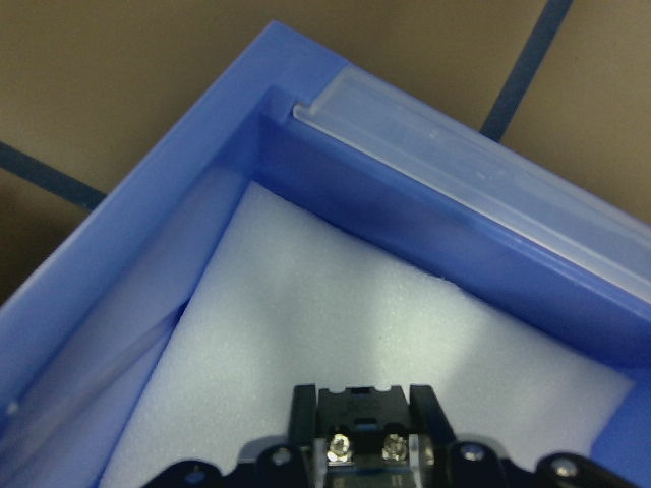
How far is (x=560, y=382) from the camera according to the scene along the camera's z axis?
7.76 inches

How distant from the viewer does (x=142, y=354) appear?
0.519 ft

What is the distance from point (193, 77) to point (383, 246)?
10.3cm

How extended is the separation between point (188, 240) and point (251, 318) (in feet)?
0.213

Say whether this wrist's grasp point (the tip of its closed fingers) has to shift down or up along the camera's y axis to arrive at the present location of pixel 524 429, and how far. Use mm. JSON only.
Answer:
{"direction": "down", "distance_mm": 20}

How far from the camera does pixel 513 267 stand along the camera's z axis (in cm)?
16.3

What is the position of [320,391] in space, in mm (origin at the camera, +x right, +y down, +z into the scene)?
(-3, 48, 150)

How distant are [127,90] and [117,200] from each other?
113 millimetres

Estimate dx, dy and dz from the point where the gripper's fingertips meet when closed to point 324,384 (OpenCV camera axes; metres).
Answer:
(-0.014, 0.000, 0.035)

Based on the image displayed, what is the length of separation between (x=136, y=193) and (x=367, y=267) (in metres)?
0.107

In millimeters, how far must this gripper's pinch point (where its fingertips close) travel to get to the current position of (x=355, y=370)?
36

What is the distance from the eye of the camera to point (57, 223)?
19.6 cm

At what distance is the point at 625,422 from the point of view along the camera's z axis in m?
0.192

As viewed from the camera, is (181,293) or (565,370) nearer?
(181,293)

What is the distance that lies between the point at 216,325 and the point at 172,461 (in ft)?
0.201

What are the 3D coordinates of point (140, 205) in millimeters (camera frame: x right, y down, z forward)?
(-40, -7, 99)

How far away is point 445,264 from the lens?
0.181 metres

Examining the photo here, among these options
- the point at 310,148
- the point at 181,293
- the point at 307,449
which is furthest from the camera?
the point at 181,293

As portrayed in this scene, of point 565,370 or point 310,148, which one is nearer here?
point 310,148

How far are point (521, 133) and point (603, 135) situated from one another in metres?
0.037

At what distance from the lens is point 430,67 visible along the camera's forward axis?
19.7 cm

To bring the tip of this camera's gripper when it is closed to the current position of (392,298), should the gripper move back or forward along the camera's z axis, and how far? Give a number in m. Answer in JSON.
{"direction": "forward", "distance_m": 0.032}

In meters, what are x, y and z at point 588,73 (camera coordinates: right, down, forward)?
(0.111, -0.072, 0.203)

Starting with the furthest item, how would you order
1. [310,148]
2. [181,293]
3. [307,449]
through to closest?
[181,293] > [310,148] > [307,449]

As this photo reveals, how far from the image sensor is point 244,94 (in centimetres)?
13.0

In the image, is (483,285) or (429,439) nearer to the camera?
(429,439)

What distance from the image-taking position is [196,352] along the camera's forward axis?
0.191 metres
